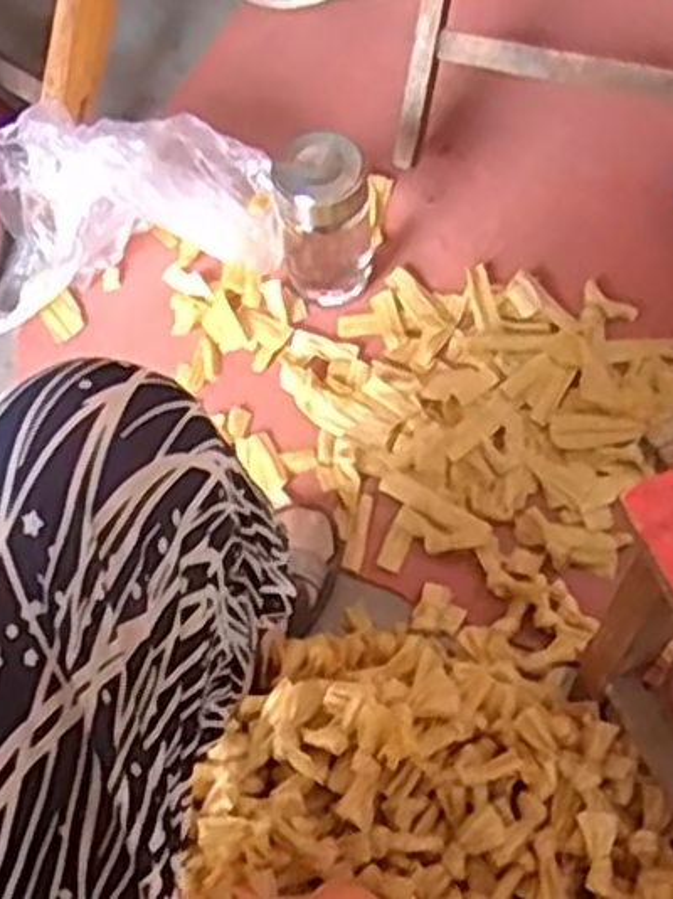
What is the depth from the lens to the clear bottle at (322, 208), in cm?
90.3
